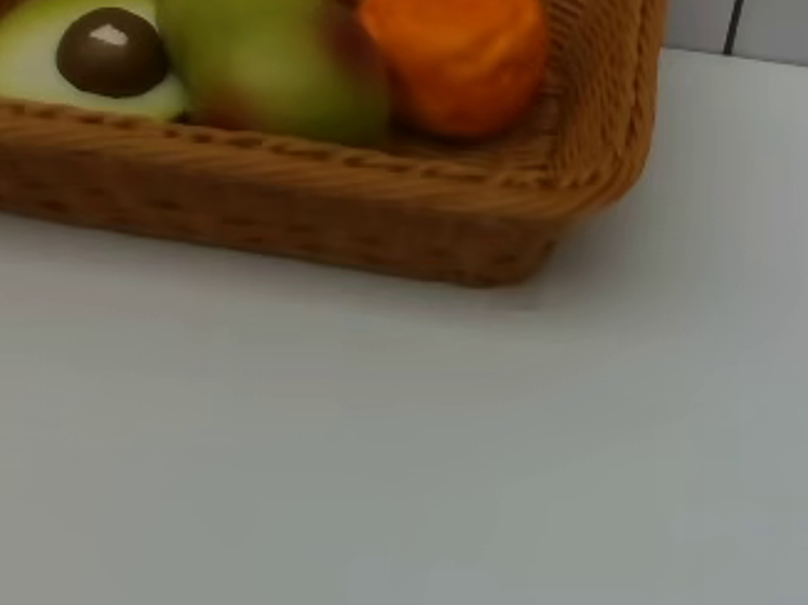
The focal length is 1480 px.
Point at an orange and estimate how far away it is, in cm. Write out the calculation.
Position in the image: (458, 23)
Opposite edges: (390, 67), (542, 7)
Apparent size = sqrt((542 - 390)^2 + (67 - 7)^2) = 163 px
Real size: about 6.2 cm
Distance = focal length * real size / apparent size = 1480 * 6.2 / 163 = 56.3 cm
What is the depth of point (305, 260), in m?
0.549
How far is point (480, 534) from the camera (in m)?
0.475
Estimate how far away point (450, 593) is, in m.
0.458
